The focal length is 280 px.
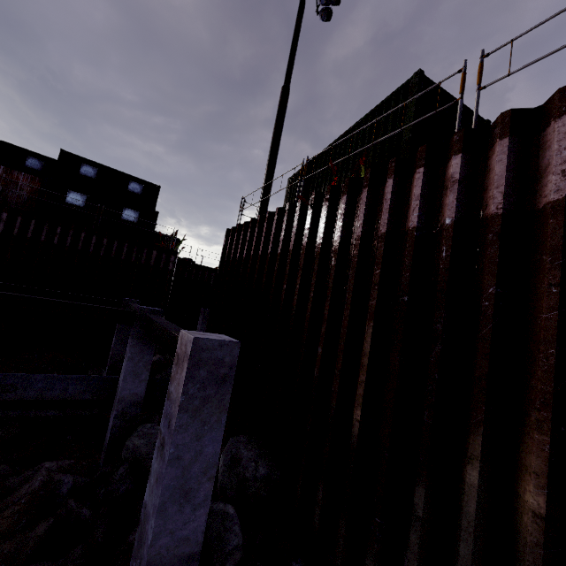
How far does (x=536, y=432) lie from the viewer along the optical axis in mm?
2514

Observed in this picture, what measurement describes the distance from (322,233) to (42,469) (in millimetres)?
8729

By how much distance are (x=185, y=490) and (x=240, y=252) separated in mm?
6657

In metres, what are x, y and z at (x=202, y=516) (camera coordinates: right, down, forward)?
(-0.94, 2.72, 3.30)

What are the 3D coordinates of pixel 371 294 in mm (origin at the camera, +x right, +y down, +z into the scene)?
(1359, 169, 4328)

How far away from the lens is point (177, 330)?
490cm

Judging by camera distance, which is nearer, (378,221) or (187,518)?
(187,518)

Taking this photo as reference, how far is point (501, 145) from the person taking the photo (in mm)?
3248

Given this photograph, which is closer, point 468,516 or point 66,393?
point 468,516

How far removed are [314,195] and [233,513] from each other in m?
5.79

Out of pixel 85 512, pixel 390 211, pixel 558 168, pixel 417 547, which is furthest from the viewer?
pixel 85 512

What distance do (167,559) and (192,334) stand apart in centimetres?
242

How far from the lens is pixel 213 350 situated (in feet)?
11.1

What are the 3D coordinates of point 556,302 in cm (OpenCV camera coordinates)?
(250, 17, 258)

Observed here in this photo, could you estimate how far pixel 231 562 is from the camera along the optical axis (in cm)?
365

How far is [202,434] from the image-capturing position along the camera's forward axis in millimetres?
3309

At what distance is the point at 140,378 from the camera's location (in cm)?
744

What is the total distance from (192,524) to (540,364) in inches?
158

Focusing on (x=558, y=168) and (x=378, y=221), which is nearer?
(x=558, y=168)

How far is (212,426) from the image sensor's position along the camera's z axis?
3.37m

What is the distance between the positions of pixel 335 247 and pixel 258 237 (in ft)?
11.3

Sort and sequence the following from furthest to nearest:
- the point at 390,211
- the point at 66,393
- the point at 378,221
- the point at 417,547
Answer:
the point at 66,393 > the point at 378,221 > the point at 390,211 > the point at 417,547

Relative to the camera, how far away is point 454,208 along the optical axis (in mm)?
3555
